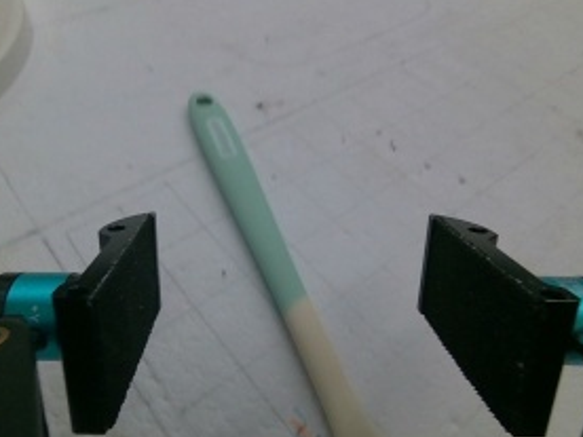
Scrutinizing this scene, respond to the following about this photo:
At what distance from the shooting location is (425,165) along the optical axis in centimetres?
19.3

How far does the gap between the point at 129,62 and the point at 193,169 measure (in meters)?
0.079

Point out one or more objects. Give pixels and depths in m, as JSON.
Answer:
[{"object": "white gridded mat", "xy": [484, 98], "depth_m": 0.231}, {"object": "spatula", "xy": [279, 286], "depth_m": 0.140}]

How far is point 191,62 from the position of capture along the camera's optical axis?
0.217 m

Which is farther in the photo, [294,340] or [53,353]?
[294,340]

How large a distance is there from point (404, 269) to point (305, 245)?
0.112ft

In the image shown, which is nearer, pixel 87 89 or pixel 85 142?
pixel 85 142

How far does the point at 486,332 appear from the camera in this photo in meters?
0.084

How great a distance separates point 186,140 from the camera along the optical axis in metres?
0.181

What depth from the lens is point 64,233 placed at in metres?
0.145

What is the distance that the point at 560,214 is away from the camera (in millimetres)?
187

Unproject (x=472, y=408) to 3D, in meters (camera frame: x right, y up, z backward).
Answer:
(0.049, -0.052, -0.130)

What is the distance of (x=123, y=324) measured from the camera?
0.078 meters

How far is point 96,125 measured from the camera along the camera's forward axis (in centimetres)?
17.9

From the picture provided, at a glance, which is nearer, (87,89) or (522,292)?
(522,292)

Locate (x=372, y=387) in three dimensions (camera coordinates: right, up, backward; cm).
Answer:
(2.2, -4.7, -12.9)

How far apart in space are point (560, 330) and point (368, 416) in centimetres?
6.4

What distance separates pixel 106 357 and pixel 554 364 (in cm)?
6.9
